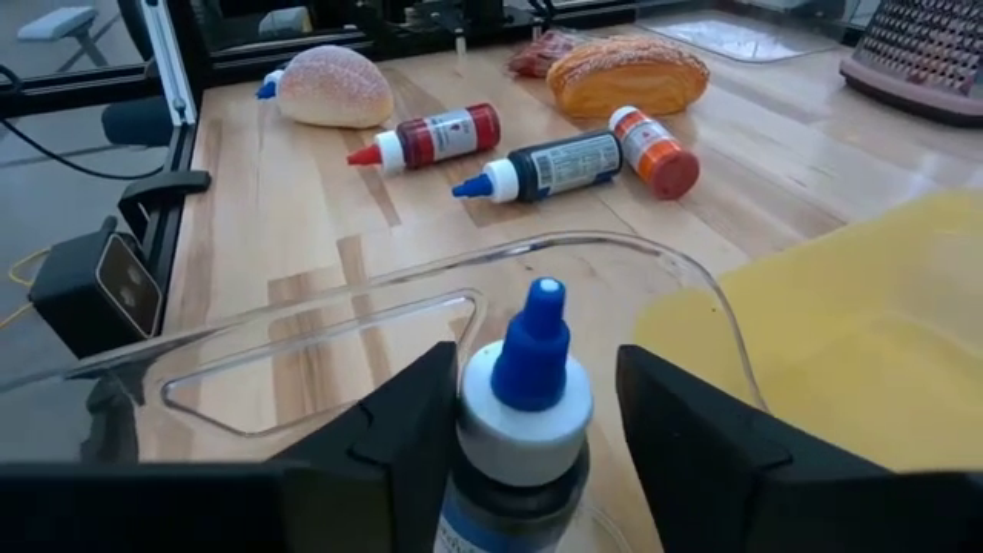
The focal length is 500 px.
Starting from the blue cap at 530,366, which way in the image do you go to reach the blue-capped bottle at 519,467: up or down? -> down
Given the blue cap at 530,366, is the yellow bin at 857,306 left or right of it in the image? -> right
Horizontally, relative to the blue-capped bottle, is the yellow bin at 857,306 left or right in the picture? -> right
